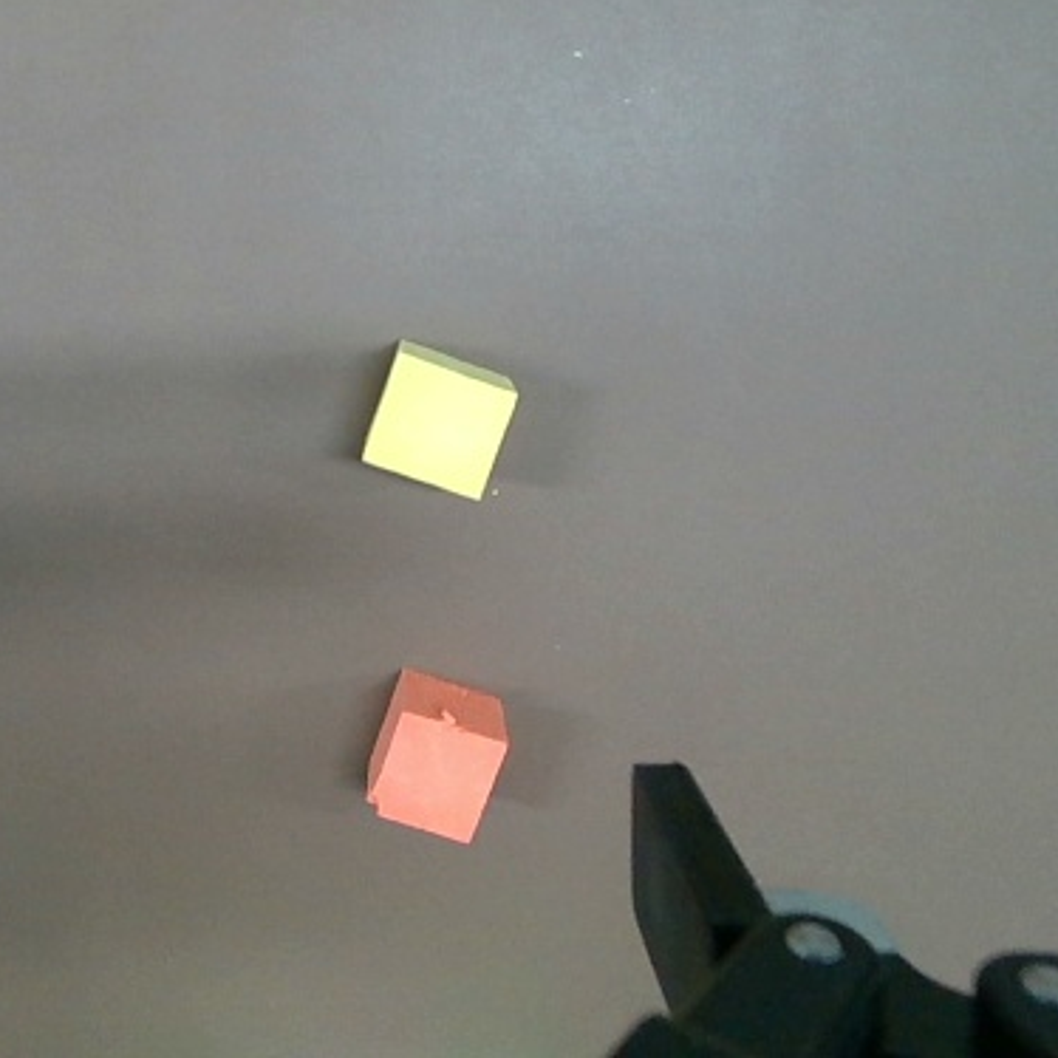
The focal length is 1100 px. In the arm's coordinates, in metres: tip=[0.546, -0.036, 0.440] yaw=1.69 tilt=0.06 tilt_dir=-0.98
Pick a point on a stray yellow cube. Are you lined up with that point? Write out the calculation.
Stray yellow cube: at (445, 408)
Going straight down, the gripper lands at: (394, 394)
Offset right in the image ≈ 0.024 m
Offset up in the image ≈ -0.007 m
Image right, in the arm's axes = (cos(yaw), sin(yaw)) = (cos(1.69), sin(1.69)) = (-0.119, 0.993)
Image up, in the arm's axes = (-sin(yaw), cos(yaw)) = (-0.993, -0.119)
Move = offset right * image right + offset up * image up = 0.024 * (-0.119, 0.993) + (-0.007) * (-0.993, -0.119) = (0.004, 0.025) m
New position = tip + move = (0.546, -0.036) + (0.004, 0.025) = (0.550, -0.011) m
Distance to move = sqrt(0.004^2 + 0.025^2) = 0.025 m
Lined up (within 0.02 m)? 0.025 >= 0.02, so no
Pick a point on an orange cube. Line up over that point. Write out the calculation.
Orange cube: at (439, 753)
Going straight down, the gripper lands at: (394, 394)
Offset right in the image ≈ 0.020 m
Offset up in the image ≈ -0.191 m
Image right, in the arm's axes = (cos(yaw), sin(yaw)) = (cos(1.69), sin(1.69)) = (-0.119, 0.993)
Image up, in the arm's axes = (-sin(yaw), cos(yaw)) = (-0.993, -0.119)
Move = offset right * image right + offset up * image up = 0.020 * (-0.119, 0.993) + (-0.191) * (-0.993, -0.119) = (0.187, 0.043) m
New position = tip + move = (0.546, -0.036) + (0.187, 0.043) = (0.733, 0.007) m
Distance to move = sqrt(0.187^2 + 0.043^2) = 0.192 m
Already lined up (within 0.02 m)? 0.192 >= 0.02, so no
